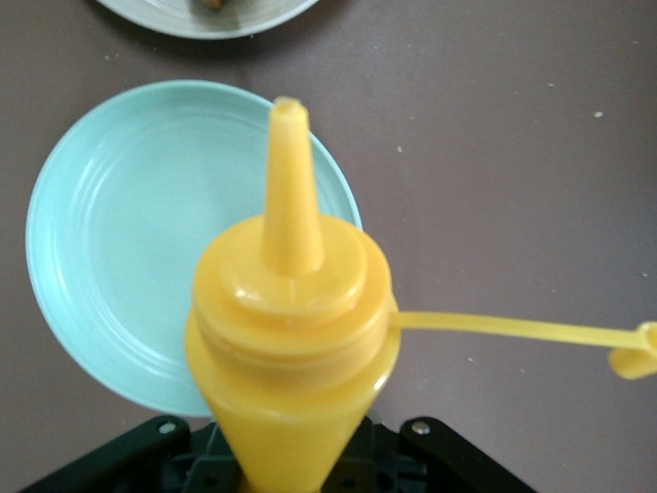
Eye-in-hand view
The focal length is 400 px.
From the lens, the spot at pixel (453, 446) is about 104 mm away.
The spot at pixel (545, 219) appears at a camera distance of 257 mm.
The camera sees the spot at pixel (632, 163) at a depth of 252 mm.
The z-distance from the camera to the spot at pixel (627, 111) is 247 mm.
